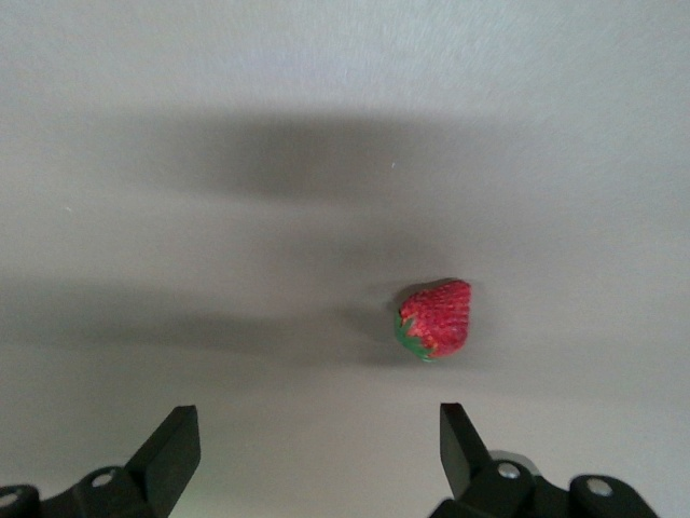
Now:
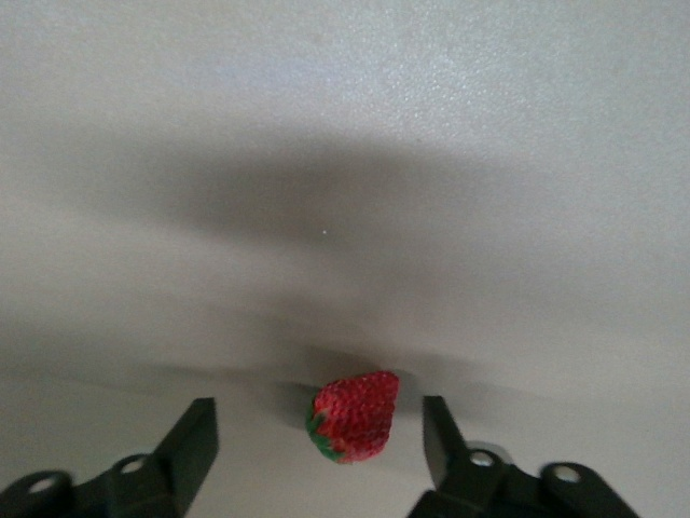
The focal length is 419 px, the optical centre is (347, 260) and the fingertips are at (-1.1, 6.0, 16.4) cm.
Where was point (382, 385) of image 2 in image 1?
[457, 292]
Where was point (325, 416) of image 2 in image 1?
[413, 320]
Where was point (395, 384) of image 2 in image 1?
[467, 290]
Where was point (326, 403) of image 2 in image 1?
[411, 310]
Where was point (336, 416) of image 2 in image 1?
[423, 319]
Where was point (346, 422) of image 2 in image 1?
[433, 323]
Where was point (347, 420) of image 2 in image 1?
[433, 321]
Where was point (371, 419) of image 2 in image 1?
[452, 319]
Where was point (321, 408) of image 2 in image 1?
[408, 315]
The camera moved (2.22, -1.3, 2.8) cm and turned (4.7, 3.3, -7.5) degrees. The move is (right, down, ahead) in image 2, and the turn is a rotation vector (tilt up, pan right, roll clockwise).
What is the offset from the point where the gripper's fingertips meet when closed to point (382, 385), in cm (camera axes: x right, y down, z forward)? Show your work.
Same point in image 1: (457, 292)
Lens distortion: small
Without the rotation = (457, 292) rotated by (-4.7, -3.3, 7.5) degrees = (425, 339)
Shift in y = 339 - 385 = -46 px
Pixels from centre = 339 - 260 = 79 px
Depth = (focal length * move down - pixels from centre * move ahead) / shift = (419 * (-1.3) - 79 * 2.8) / (-46) = (-544.7 - 221.2) / (-46) = -765.9 / (-46) = 16.6 cm
Right of the camera = (x - centre x) * depth / focal length = (382 - 347) * 16.6 / 419 = 1.4 cm
Down from the camera = (y - centre y) * depth / focal length = (385 - 260) * 16.6 / 419 = 5.0 cm
From the fingertips = (right, down, depth) - fingertips = (1.4, 5.0, 16.6) - (-1.1, 6.0, 16.4) = (2.5, -1.0, 0.2) cm
Between the fingers? maybe
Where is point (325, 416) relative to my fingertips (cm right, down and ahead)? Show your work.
Same point in image 1: (413, 320)
Lens distortion: small
Without the rotation = (413, 320) rotated by (-4.7, -3.3, 7.5) degrees = (379, 362)
Shift in x = 379 - 325 = 54 px
Pixels from centre = 379 - 347 = 32 px
Depth = (focal length * move right - pixels from centre * move ahead) / shift = (419 * 2.22 - 32 * 2.8) / 54 = (930.18 - 89.6) / 54 = 840.58 / 54 = 15.6 cm
Right of the camera = (x - centre x) * depth / focal length = (325 - 347) * 15.6 / 419 = -0.8 cm
Down from the camera = (y - centre y) * depth / focal length = (416 - 260) * 15.6 / 419 = 5.8 cm
From the fingertips = (right, down, depth) - fingertips = (-0.8, 5.8, 15.6) - (-1.1, 6.0, 16.4) = (0.3, -0.2, -0.8) cm
Between the fingers? yes
